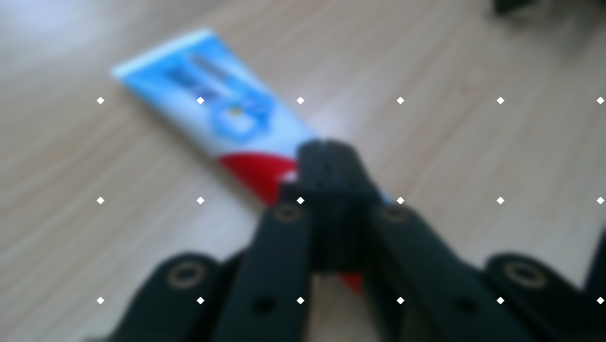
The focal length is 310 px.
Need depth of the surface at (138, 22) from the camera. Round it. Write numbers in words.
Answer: nineteen centimetres
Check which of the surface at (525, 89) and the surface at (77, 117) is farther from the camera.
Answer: the surface at (525, 89)
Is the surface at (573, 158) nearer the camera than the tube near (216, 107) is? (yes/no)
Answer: no
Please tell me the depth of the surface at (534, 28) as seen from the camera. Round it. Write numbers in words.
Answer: twenty-four centimetres
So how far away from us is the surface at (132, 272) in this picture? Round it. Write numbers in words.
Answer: thirteen centimetres
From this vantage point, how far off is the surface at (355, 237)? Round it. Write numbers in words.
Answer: nine centimetres
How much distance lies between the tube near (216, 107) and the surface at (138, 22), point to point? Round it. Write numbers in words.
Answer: ten centimetres
